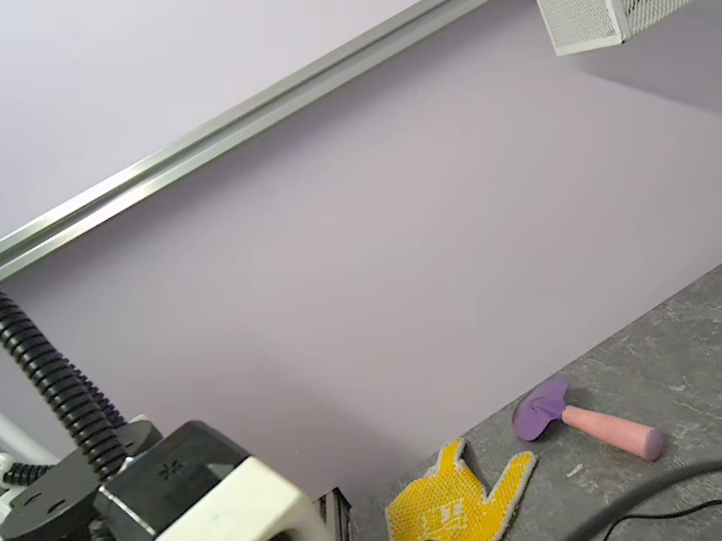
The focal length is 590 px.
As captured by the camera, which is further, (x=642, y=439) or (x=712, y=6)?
(x=712, y=6)

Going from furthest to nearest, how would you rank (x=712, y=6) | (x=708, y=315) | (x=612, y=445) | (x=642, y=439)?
(x=712, y=6) → (x=708, y=315) → (x=612, y=445) → (x=642, y=439)

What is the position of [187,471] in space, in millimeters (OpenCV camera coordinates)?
(-42, 49, 158)

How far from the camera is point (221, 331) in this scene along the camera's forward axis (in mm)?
669

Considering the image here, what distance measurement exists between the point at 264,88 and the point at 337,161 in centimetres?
9.3

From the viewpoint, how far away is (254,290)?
66.2 centimetres

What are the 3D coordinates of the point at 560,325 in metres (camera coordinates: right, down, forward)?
(0.250, 0.065, 0.698)

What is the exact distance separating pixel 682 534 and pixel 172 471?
14.33 inches

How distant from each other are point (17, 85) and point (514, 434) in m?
0.55

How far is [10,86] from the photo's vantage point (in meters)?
0.61

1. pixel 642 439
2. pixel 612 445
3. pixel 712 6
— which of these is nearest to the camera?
pixel 642 439

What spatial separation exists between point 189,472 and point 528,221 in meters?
0.58

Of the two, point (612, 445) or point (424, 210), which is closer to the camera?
point (612, 445)

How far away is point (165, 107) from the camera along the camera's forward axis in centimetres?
62.1

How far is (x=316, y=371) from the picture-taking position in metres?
0.69

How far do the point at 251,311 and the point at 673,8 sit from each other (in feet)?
1.61

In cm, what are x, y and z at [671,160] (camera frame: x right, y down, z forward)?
(38.1, -12.6, 67.1)

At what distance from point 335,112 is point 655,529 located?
0.47 m

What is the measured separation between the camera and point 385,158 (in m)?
0.65

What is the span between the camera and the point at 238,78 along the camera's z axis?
2.032ft

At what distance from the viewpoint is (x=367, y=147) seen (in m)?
0.64

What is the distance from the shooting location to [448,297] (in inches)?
26.81
